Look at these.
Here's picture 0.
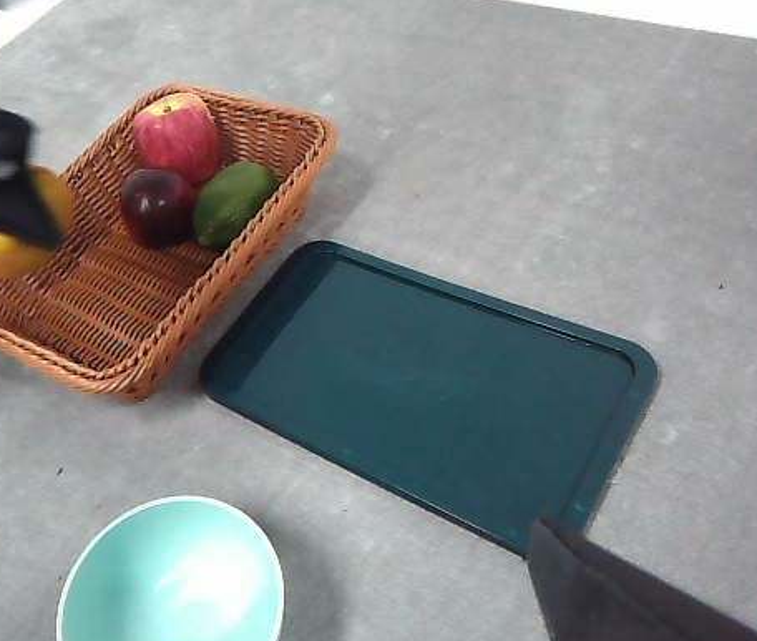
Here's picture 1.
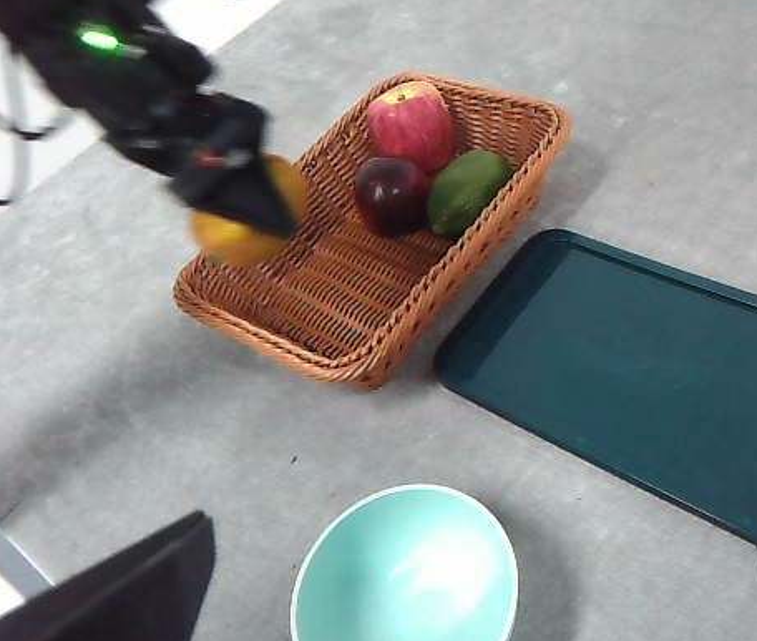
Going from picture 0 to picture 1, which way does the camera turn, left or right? left
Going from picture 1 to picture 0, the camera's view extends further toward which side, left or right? right
